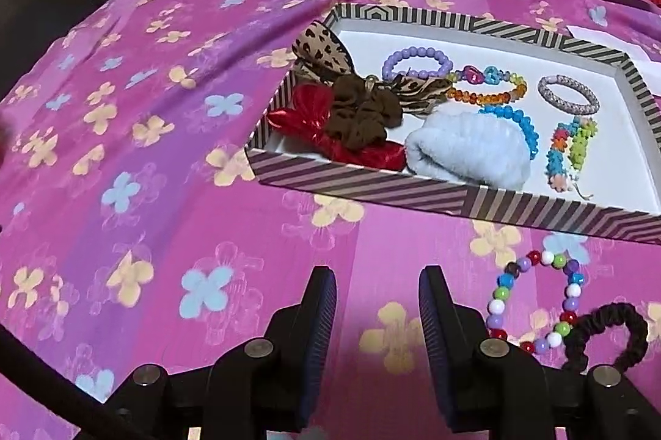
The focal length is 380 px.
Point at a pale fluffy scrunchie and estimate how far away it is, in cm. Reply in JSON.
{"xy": [462, 147], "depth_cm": 23.7}
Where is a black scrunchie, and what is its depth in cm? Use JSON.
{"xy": [611, 315], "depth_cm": 18.7}
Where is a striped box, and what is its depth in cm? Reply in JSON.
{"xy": [295, 171], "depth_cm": 24.5}
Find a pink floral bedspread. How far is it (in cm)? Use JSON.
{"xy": [142, 246], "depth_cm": 22.8}
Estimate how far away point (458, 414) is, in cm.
6.6
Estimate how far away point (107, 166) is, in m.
0.273
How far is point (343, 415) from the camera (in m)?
0.170
